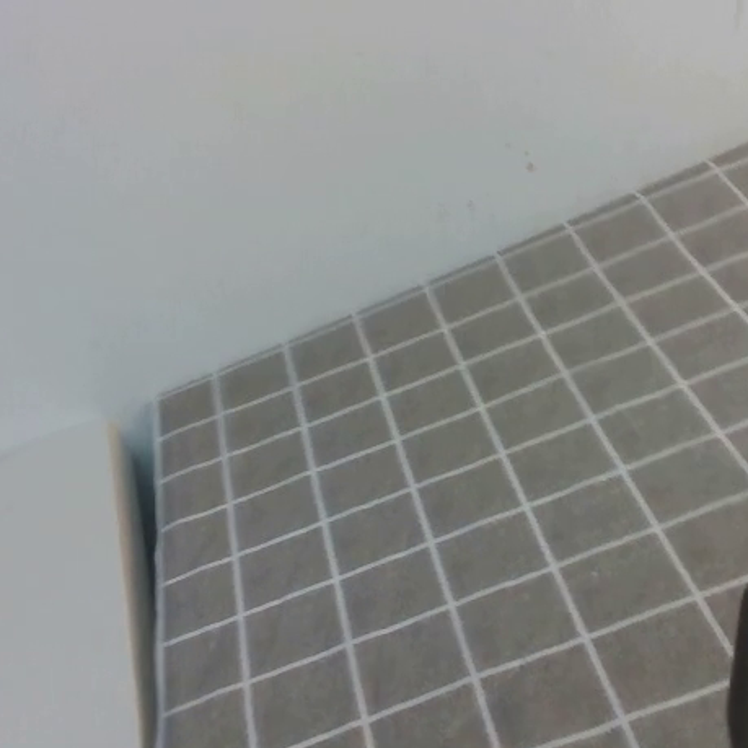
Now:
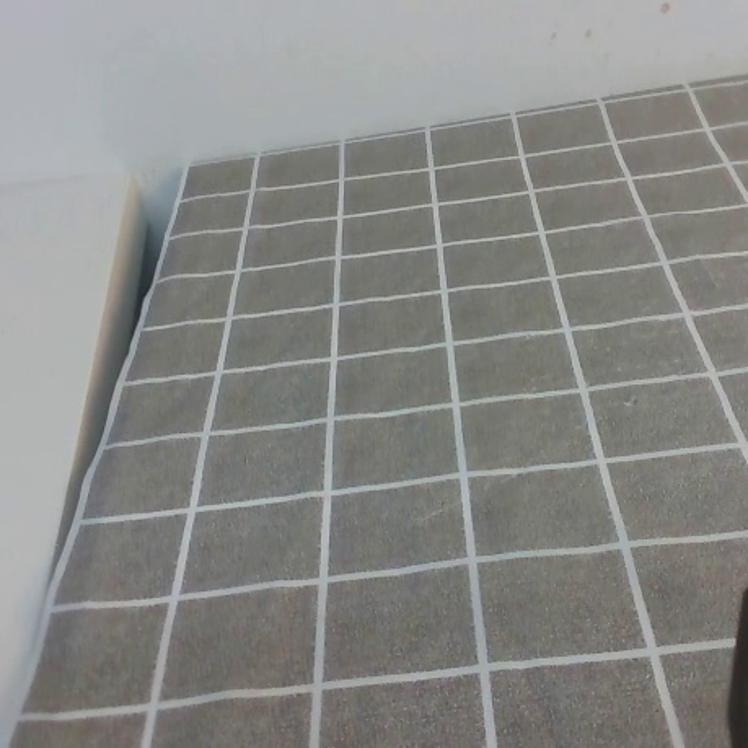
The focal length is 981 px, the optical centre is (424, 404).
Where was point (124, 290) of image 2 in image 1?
[133, 542]
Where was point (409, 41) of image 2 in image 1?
[323, 253]
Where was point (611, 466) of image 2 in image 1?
[592, 638]
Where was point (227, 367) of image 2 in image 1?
[246, 608]
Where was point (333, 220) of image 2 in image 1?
[298, 432]
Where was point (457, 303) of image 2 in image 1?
[427, 499]
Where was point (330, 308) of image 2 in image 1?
[319, 527]
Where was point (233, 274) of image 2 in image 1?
[227, 508]
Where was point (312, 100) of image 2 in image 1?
[250, 319]
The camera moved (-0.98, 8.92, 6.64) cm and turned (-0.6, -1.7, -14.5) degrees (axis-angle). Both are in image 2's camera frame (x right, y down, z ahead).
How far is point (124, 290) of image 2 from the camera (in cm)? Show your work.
Match in image 1: (133, 542)
Lens distortion: small
With the camera's turn undone = (133, 542) rotated by (0.6, 1.7, 14.5) degrees = (141, 458)
Shift in y = 458 − 290 = 168 px
Pixels from centre = 458 − 404 = 54 px
Depth = (focal length × move down − pixels from centre × move ahead) ÷ shift = (981 × 8.92 − 54 × 6.64) ÷ 168 = (8750.52 − 358.56) ÷ 168 = 8391.96 ÷ 168 = 50.0 cm
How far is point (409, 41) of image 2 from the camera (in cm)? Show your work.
Match in image 1: (323, 253)
Lens distortion: small
With the camera's turn undone = (323, 253) rotated by (0.6, 1.7, 14.5) degrees = (394, 226)
Shift in y = 226 − 41 = 185 px
Pixels from centre = 226 − 404 = -178 px
Depth = (focal length × move down − pixels from centre × move ahead) ÷ shift = (981 × 8.92 − (-178) × 6.64) ÷ 185 = (8750.52 − (-1181.92)) ÷ 185 = 9932.44 ÷ 185 = 53.7 cm
